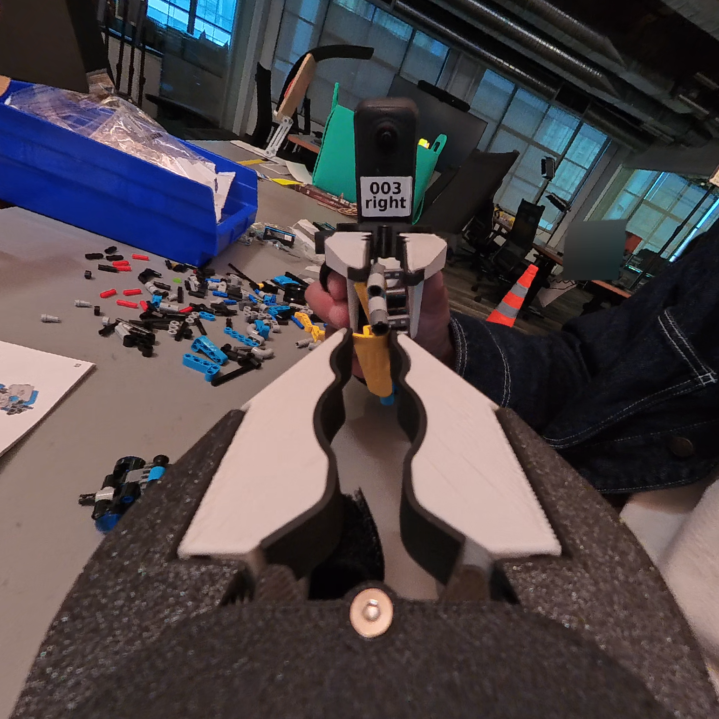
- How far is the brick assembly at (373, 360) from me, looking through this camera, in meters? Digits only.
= 0.158
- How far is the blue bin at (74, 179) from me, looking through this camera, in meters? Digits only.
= 0.425
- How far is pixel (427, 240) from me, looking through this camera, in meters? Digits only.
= 0.215
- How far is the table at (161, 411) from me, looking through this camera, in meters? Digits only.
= 0.273
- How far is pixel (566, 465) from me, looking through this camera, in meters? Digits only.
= 0.076
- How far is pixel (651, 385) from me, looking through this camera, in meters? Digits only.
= 0.313
